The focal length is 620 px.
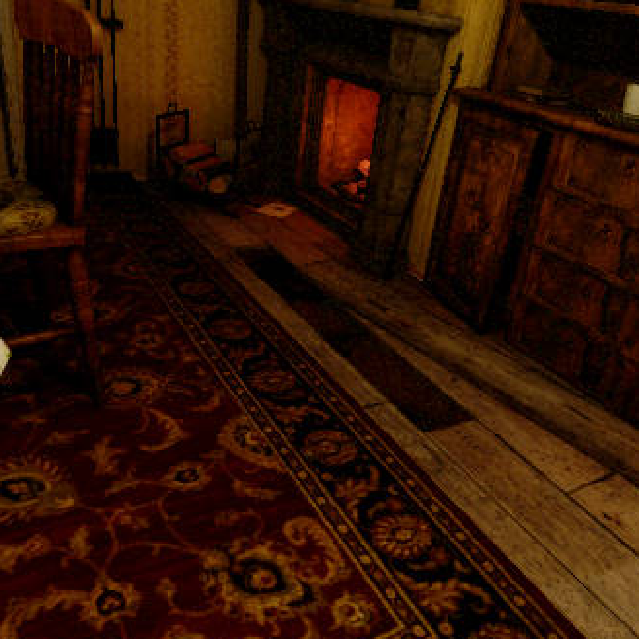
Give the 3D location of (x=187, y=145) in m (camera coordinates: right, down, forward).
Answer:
(-0.80, -1.07, 3.89)

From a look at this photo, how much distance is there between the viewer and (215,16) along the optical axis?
391cm

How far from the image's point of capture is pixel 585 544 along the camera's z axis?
1.66 meters

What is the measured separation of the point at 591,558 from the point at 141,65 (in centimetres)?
358

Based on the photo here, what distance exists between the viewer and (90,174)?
3945mm

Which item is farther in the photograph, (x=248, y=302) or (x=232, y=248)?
(x=232, y=248)

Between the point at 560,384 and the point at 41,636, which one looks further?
the point at 560,384

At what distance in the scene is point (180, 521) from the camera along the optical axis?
1.58m

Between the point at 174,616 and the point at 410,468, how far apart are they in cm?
80

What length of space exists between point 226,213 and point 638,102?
7.45 feet

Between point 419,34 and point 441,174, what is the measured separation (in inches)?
24.6

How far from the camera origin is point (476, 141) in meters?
2.68

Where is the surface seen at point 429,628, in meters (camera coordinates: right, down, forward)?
(0.25, 0.69, 1.37)

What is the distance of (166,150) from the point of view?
384 centimetres

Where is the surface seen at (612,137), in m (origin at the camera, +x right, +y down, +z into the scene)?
(1.02, -0.63, 2.11)

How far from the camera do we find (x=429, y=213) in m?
3.09

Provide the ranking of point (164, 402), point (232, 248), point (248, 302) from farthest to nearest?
point (232, 248)
point (248, 302)
point (164, 402)

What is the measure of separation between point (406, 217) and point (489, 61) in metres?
0.79

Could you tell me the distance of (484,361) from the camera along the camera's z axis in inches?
95.6

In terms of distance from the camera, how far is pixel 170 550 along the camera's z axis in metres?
1.49

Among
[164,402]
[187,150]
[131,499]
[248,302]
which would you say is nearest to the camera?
[131,499]

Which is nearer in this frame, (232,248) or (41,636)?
(41,636)

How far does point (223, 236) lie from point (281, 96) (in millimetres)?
1195
